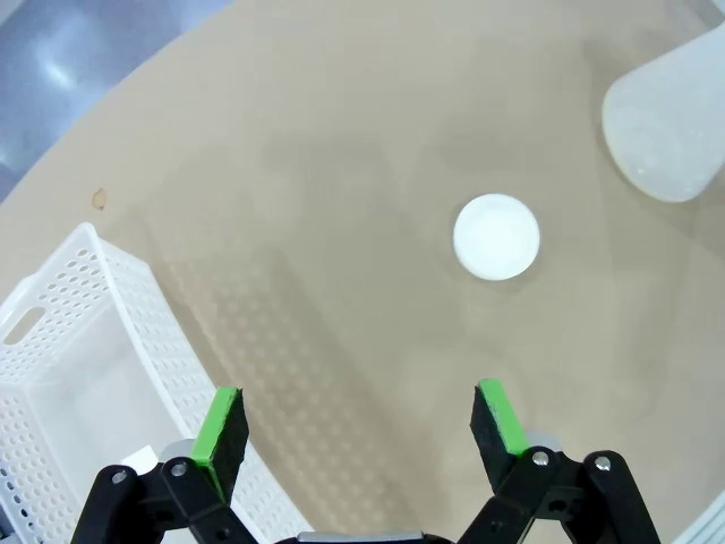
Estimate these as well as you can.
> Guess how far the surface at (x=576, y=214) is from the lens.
Around 0.250 m.
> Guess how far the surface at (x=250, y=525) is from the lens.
Around 0.176 m.
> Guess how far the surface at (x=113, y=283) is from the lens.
Around 0.198 m.
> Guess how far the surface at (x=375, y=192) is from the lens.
Around 0.264 m.
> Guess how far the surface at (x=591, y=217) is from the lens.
Around 0.249 m.
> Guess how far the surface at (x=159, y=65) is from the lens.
Around 0.299 m.
